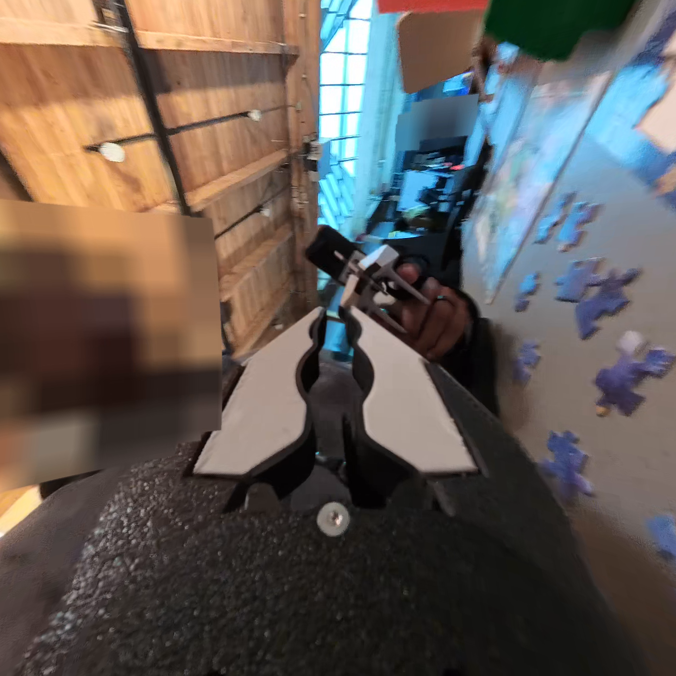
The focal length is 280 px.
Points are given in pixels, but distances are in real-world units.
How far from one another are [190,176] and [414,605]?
410.0cm

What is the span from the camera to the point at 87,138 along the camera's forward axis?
7.370 feet

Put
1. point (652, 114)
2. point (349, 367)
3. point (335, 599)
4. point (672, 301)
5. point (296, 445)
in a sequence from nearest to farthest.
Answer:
point (335, 599), point (296, 445), point (672, 301), point (652, 114), point (349, 367)

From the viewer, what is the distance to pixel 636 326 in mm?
130

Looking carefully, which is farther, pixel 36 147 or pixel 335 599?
pixel 36 147

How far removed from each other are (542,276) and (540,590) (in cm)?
25.4

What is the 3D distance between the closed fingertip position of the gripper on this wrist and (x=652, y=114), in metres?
0.208

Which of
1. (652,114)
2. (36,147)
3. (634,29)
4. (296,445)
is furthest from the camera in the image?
(36,147)

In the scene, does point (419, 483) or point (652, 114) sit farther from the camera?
point (652, 114)

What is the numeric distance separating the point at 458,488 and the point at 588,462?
0.125 meters

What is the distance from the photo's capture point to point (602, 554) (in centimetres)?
11.6

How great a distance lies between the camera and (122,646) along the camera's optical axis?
3.8cm

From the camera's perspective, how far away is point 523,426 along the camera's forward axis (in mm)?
202

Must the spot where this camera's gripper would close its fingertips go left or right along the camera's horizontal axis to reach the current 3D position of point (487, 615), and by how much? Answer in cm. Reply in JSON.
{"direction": "right", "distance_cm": 2.2}

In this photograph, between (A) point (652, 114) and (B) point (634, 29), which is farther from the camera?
(B) point (634, 29)

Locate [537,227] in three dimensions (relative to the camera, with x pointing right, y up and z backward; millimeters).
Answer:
(193, 107, -274)

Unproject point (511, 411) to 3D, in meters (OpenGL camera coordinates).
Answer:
(0.137, -0.059, -0.225)

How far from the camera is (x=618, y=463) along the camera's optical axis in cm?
12.0

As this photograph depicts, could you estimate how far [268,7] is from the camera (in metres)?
3.599

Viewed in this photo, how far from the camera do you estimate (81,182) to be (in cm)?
229.7

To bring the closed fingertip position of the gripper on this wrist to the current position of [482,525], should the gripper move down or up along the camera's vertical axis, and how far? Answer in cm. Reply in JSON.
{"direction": "down", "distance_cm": 5.1}

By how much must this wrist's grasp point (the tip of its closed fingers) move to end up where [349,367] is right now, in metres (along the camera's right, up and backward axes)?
(0.017, -0.057, -0.260)

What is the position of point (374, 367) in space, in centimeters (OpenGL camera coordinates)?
(1.2, -1.0, -9.4)

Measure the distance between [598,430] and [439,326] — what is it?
0.144 metres

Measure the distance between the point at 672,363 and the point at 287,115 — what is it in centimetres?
585.1

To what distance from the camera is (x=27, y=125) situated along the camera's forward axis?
1.909 meters

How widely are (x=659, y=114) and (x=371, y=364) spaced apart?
21.4cm
